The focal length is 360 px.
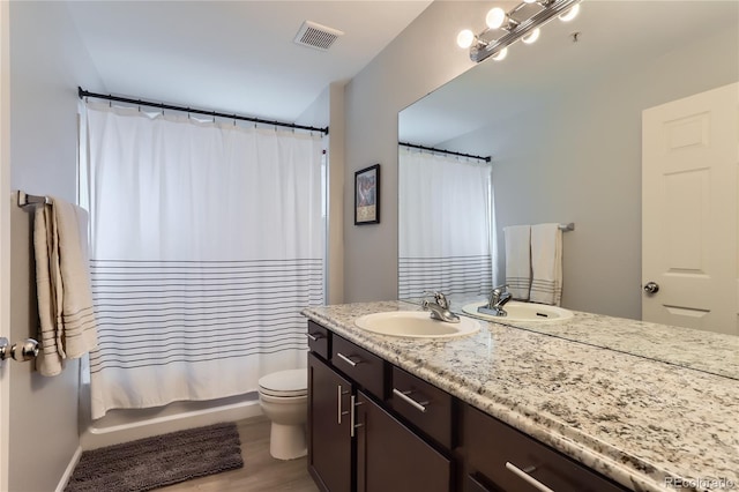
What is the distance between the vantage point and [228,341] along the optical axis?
2402mm

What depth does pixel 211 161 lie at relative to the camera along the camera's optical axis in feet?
7.82

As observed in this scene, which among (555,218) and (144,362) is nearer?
(555,218)

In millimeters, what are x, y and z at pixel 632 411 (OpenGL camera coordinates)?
(471, -297, -640)

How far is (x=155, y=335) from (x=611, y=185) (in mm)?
2468

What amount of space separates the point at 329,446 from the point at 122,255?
5.42 feet

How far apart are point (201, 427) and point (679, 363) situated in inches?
101

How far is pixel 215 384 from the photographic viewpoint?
7.77 feet

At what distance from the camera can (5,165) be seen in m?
0.85

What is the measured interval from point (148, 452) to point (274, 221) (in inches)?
62.0

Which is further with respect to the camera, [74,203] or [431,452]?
[74,203]

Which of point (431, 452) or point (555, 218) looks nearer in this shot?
point (431, 452)

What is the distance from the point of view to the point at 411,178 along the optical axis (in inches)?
78.7

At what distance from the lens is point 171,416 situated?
2.35 m

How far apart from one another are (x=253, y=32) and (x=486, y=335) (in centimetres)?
195

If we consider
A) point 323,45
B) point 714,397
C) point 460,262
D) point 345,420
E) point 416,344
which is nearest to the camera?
point 714,397

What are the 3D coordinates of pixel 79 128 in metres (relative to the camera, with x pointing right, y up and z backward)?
(-1.68, 0.68, -2.07)

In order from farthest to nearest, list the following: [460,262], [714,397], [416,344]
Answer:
[460,262] → [416,344] → [714,397]

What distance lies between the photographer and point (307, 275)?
261cm

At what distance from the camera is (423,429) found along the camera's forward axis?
3.09 feet

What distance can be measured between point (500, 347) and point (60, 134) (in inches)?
87.3

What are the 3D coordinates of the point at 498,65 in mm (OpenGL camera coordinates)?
(535, 751, -1484)

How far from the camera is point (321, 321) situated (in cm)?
158
